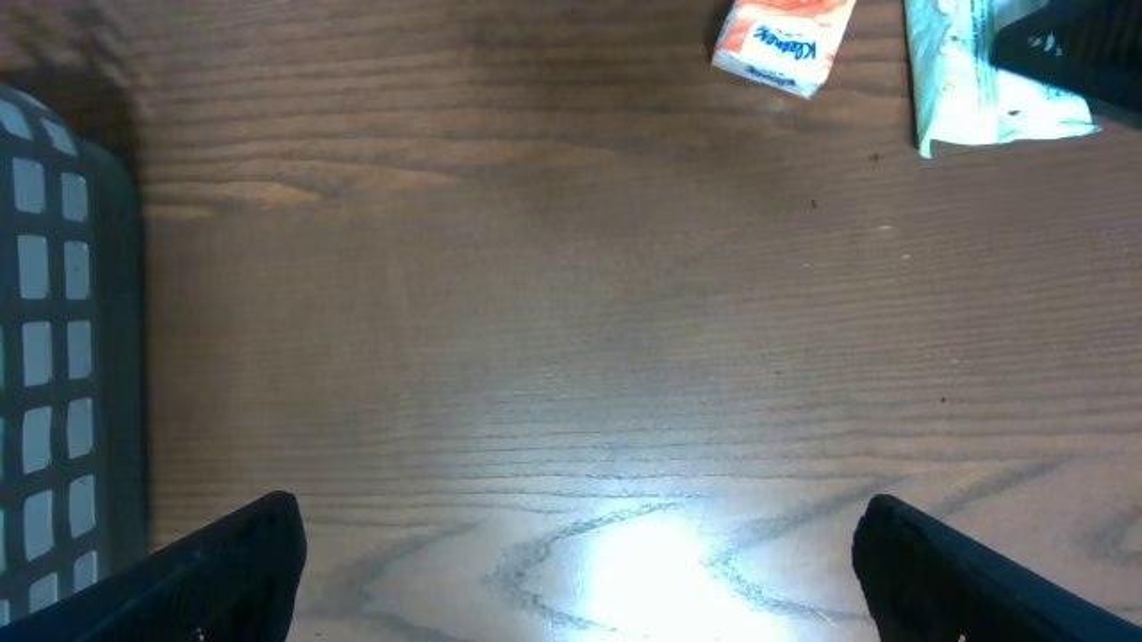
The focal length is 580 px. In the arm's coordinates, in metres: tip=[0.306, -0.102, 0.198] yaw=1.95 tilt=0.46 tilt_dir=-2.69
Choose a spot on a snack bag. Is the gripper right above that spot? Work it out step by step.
Snack bag: at (778, 41)
Spot straight below the gripper: (589, 387)
Error right in the picture: about 0.087 m
Error up in the picture: about 0.164 m
Picture right, in the arm's axes = (cos(yaw), sin(yaw)) = (cos(1.95), sin(1.95)) = (-0.370, 0.929)
Picture up, in the arm's axes = (-sin(yaw), cos(yaw)) = (-0.929, -0.370)
Move = error right * picture right + error up * picture up = 0.087 * (-0.370, 0.929) + 0.164 * (-0.929, -0.370) = (-0.185, 0.020) m
Target = tip + move = (0.306, -0.102) + (-0.185, 0.020) = (0.121, -0.082) m
Length of the move = sqrt((-0.185)^2 + 0.020^2) = 0.186 m
Lined up (within 0.02 m)? 0.186 >= 0.02, so no
